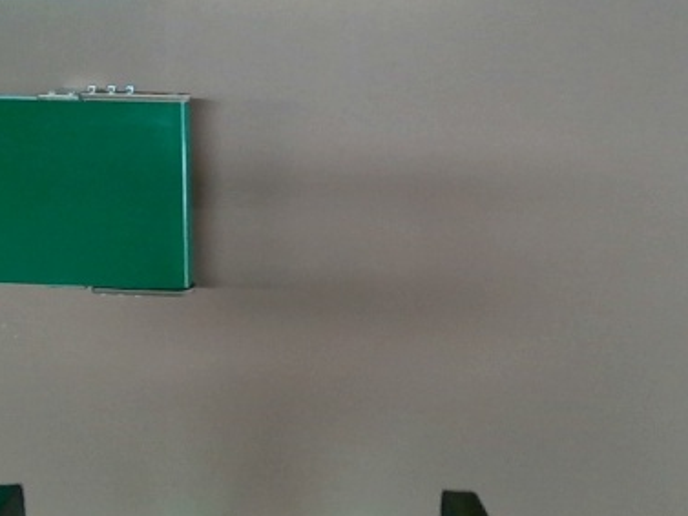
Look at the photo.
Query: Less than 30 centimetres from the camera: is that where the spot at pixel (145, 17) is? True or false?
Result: False
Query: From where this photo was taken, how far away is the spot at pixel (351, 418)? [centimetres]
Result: Around 67.3 centimetres
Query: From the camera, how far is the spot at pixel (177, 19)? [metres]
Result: Around 0.557 metres
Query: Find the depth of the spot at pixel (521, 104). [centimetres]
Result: Around 58.6 centimetres
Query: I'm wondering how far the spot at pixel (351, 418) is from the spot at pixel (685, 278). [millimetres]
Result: Around 321 millimetres
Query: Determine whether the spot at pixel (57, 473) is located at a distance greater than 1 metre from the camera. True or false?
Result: False
